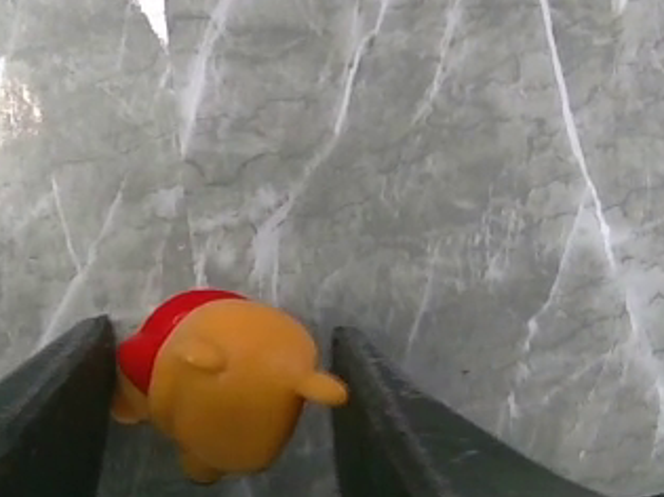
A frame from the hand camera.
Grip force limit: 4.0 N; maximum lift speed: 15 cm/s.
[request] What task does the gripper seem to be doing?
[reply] It seems to be picking up or holding a small toy between its two fingers.
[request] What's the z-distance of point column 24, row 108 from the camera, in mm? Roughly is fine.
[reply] around 147 millimetres
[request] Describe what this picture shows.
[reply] A rounded orange-yellow toy with a red part sits between two dark gripper fingers, against a grey marble-patterned surface with white veins.
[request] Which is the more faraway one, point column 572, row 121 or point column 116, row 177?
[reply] point column 572, row 121
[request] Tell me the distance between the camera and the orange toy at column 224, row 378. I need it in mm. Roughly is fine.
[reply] around 114 millimetres
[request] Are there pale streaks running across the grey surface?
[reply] Yes, white vein-like streaks run across it.
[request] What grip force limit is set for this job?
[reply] The grip force limit is 4.0 N.
